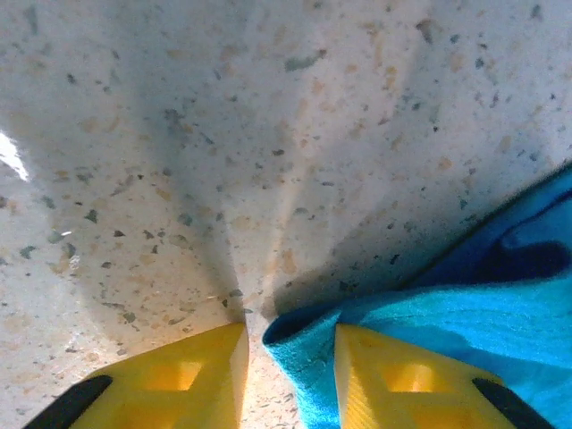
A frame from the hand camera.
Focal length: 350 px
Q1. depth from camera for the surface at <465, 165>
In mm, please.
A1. 85 mm

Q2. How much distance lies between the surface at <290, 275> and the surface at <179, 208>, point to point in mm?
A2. 33 mm

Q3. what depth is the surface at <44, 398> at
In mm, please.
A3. 83 mm

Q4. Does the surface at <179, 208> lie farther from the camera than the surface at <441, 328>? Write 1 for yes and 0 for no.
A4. 0

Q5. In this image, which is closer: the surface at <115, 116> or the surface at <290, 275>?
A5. the surface at <115, 116>

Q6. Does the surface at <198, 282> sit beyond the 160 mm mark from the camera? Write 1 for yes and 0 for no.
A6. 0

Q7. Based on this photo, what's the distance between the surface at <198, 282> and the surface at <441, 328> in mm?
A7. 66 mm

